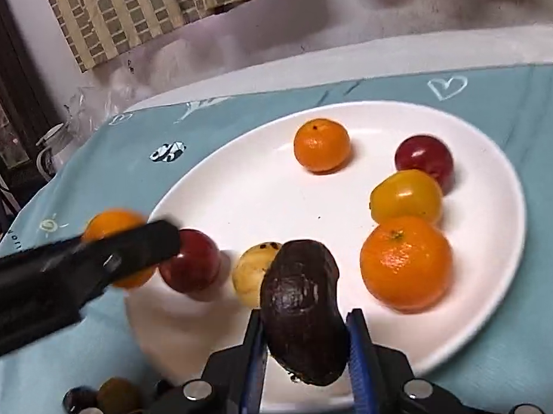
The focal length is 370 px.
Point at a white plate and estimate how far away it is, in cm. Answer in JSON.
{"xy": [249, 195], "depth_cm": 30.1}
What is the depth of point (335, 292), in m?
0.113
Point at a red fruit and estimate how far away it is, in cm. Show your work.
Position in the image: (193, 270)
Endpoints: (176, 291), (208, 236)
Size in pixels = √((208 - 176)² + (291 - 236)²) = 64 px
Actual size ≈ 4.0 cm
Depth = focal length × actual size / size in pixels = 370 × 4.0 / 64 = 23.1 cm
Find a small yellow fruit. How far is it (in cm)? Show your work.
Position in the image: (255, 259)
Endpoints: (241, 302), (262, 243)
Size in pixels = √((262 - 241)² + (302 - 243)²) = 63 px
Actual size ≈ 3.4 cm
Depth = focal length × actual size / size in pixels = 370 × 3.4 / 63 = 20.0 cm
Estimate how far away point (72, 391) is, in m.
0.182
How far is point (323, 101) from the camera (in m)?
0.394
